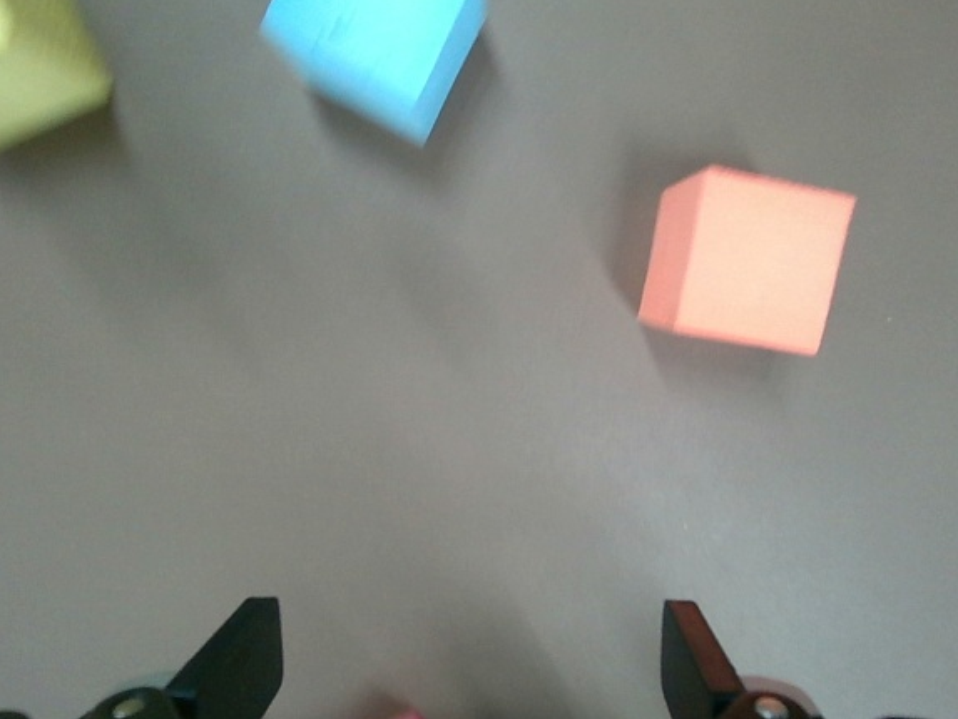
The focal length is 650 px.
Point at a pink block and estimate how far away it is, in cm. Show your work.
Pixel: (746, 246)
Edge pixels: (728, 340), (763, 177)
Size in pixels = √((763 - 728)² + (340 - 177)²) = 167 px
Real size ≈ 6.3 cm
Distance = focal length × real size / size in pixels = 650 × 6.3 / 167 = 24.5 cm
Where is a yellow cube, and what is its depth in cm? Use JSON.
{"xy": [40, 74], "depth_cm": 25.1}
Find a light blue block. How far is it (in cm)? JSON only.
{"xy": [382, 45], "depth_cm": 23.0}
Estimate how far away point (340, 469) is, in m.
0.316
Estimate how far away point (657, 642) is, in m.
0.337
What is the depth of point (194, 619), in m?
0.325
